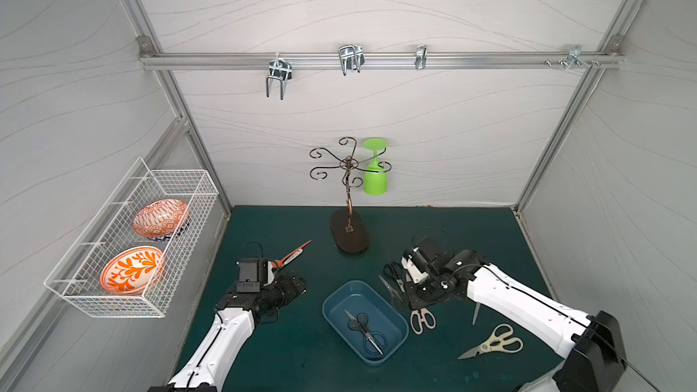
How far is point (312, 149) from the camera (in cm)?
94.5
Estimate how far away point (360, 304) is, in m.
0.965
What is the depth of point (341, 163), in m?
0.915
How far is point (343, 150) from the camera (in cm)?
96.1
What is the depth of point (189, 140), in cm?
99.1
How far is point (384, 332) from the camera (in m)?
0.906
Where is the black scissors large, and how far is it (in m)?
(368, 337), 0.883 m
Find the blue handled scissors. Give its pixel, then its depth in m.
(374, 343), 0.871 m
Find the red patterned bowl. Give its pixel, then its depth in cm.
(158, 220), 73.9 cm
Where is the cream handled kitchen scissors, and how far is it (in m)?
(471, 353), 0.866 m
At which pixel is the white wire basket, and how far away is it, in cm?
(134, 260), 64.8 cm
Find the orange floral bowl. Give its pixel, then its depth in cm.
(131, 270), 64.4 cm
